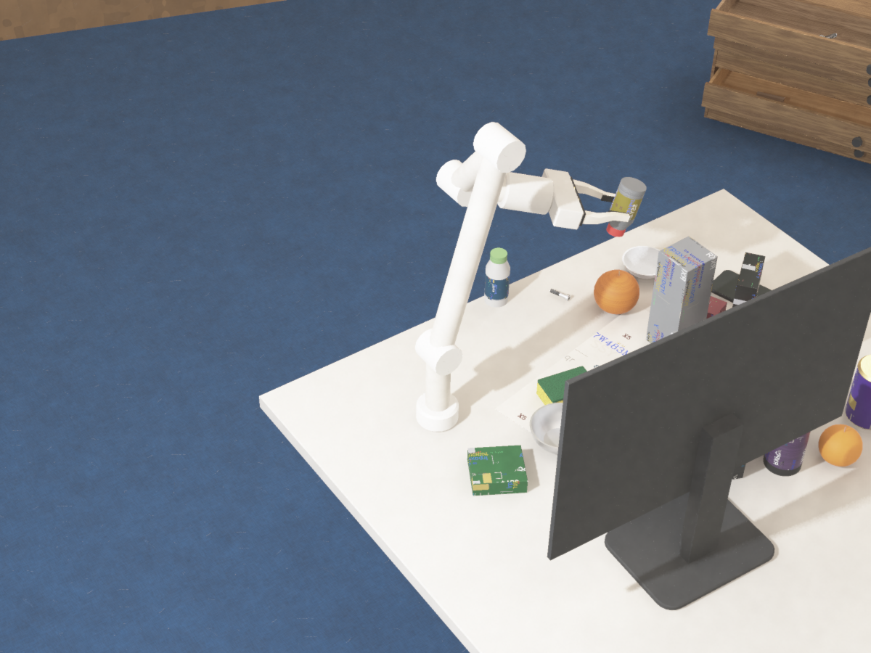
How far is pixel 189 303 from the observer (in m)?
3.60

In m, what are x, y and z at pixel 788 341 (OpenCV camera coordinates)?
(0.489, 0.021, 2.069)

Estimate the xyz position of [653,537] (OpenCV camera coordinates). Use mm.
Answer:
(332, 323, 2275)

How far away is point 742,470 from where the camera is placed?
237.0cm

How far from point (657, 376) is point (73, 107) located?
272.0 cm

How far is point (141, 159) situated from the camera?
4.04 m

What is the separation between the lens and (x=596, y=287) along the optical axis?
8.701 feet

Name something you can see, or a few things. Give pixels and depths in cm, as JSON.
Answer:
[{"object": "bowl", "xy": [641, 261], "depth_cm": 278.4}, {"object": "bottle", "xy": [497, 278], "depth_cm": 264.2}]

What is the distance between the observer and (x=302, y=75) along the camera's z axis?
436.7cm

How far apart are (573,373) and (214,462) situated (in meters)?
1.01

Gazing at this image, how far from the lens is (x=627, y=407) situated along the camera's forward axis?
1943 millimetres

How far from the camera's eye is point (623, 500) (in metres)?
2.08

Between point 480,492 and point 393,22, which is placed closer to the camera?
point 480,492

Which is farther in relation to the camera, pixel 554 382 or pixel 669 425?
pixel 554 382

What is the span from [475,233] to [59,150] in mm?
2149

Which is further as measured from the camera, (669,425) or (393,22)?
(393,22)

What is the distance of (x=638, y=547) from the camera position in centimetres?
226.0

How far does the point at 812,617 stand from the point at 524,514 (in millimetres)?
456
